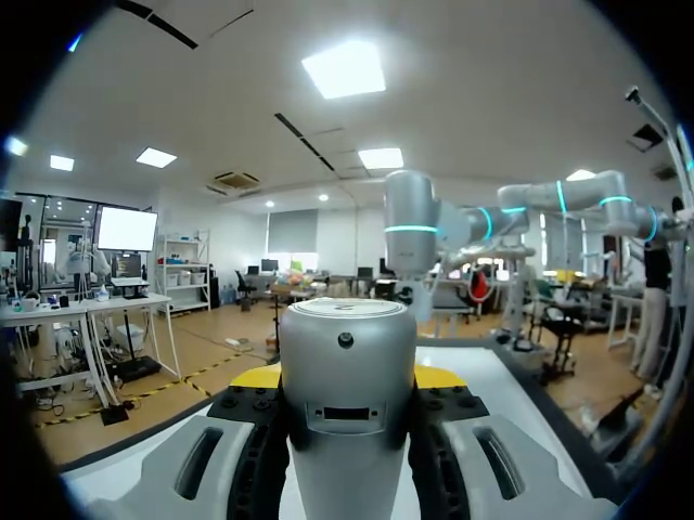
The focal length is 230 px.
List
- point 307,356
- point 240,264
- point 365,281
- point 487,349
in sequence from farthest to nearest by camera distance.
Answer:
1. point 240,264
2. point 365,281
3. point 487,349
4. point 307,356

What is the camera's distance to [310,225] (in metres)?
5.528

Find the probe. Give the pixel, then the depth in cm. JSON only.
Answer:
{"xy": [347, 390], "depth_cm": 6.7}

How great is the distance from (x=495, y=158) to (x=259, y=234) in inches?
227.94

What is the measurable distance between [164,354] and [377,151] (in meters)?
3.746

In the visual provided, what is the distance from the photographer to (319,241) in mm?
5497

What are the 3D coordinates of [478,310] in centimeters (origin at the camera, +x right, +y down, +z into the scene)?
(258.2, 86.3, 414.7)

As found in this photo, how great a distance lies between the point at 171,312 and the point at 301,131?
3.960 m

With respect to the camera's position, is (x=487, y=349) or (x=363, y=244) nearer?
(x=487, y=349)

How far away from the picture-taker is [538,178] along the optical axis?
2.853m

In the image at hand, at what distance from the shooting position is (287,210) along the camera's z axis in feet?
18.534

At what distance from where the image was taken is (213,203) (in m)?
4.567

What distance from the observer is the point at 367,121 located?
223.1 centimetres

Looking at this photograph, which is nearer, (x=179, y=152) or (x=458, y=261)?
(x=458, y=261)

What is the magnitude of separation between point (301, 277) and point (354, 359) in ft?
7.811

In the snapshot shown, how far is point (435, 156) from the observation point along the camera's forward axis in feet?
9.707

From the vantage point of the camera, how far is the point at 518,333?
181.6 cm

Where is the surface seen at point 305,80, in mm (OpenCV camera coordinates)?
(-419, -1669, 1504)
